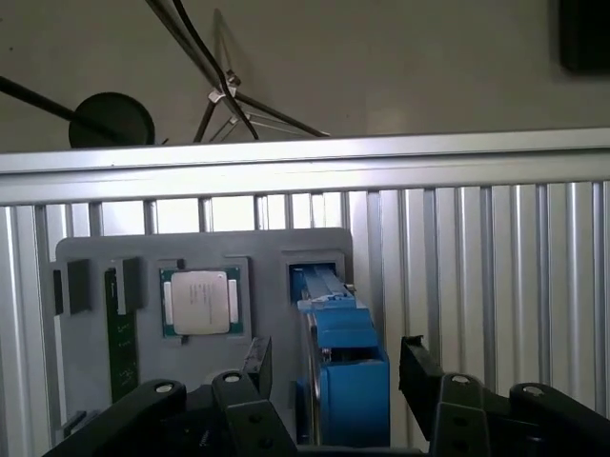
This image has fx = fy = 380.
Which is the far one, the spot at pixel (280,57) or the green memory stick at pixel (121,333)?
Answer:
The spot at pixel (280,57)
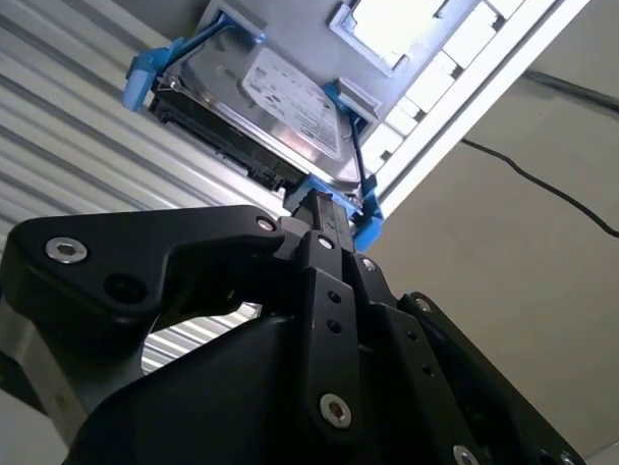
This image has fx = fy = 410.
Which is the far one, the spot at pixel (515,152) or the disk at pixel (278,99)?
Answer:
The spot at pixel (515,152)
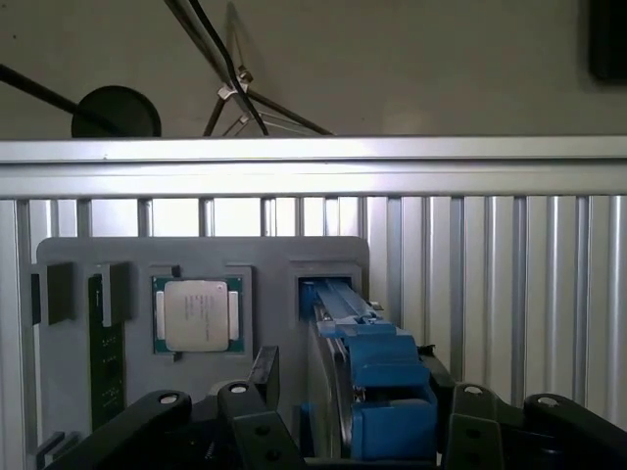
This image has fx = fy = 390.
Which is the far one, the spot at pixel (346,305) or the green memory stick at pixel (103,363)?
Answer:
The green memory stick at pixel (103,363)
